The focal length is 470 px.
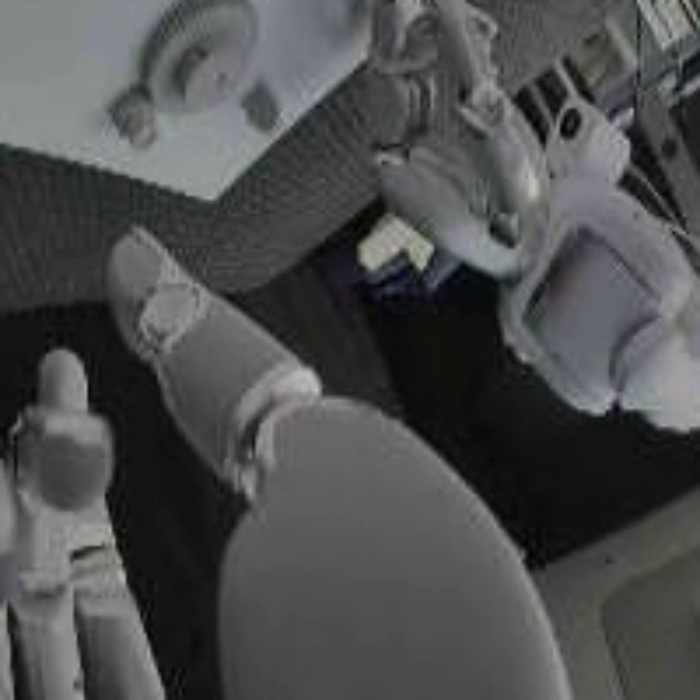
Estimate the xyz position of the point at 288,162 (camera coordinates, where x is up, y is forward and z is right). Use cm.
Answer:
(13.5, 42.0, -4.9)

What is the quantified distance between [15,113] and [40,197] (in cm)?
6.8

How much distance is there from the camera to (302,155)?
1.388 ft

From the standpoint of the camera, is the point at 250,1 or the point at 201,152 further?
the point at 201,152

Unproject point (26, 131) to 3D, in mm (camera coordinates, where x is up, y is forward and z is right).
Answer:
(85, 169, -134)

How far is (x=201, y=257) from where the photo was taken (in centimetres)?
47.3

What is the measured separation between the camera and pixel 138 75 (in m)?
0.198

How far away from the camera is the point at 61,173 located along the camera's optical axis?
21.6 centimetres

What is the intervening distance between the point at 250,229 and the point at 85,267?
210mm

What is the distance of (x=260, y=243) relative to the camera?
56.9cm

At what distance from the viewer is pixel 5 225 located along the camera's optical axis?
21.0 centimetres

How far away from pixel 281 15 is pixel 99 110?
4.10 inches

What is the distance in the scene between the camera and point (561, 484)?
9.716ft

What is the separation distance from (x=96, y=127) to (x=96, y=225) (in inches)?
3.73

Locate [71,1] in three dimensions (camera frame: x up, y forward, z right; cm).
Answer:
(10.9, 14.0, -9.0)

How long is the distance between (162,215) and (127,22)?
0.602ft

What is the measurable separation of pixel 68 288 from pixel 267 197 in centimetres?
20.7

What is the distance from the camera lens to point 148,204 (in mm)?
313

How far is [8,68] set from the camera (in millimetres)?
138
